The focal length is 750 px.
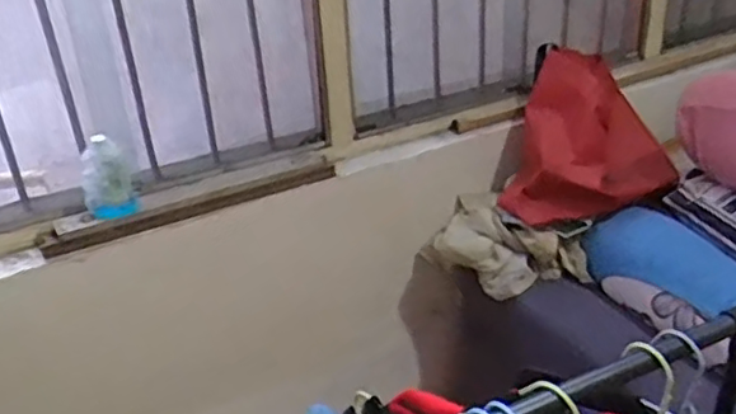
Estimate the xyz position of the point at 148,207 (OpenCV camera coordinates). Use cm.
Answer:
(-40.7, 0.1, 139.6)

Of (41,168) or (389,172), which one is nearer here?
(41,168)

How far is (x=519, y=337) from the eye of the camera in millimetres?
1577

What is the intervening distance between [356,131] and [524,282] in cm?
46.3

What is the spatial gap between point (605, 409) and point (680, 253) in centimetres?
71.9

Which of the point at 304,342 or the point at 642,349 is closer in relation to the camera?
the point at 642,349

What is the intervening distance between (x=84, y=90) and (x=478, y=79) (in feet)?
2.75

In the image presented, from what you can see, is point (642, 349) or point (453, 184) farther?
point (453, 184)

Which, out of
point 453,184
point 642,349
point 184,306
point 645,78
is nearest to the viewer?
point 642,349

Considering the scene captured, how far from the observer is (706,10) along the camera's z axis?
79.03 inches

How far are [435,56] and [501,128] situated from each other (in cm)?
22.5

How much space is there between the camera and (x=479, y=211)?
5.256 feet

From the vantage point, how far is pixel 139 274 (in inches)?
56.93

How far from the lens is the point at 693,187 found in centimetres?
145.1

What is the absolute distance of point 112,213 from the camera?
134.2cm

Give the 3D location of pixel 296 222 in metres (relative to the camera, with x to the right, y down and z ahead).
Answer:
(-0.147, 0.033, 1.554)

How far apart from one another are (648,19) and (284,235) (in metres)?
1.09

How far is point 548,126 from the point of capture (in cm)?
152.7

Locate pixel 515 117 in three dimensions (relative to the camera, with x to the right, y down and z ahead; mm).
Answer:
(332, -201, 1694)

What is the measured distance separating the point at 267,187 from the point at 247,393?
0.47 m

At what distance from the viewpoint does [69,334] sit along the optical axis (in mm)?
1401

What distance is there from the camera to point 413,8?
1568 millimetres

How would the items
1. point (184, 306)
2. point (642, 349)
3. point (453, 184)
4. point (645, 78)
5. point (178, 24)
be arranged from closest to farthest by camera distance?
point (642, 349)
point (178, 24)
point (184, 306)
point (453, 184)
point (645, 78)
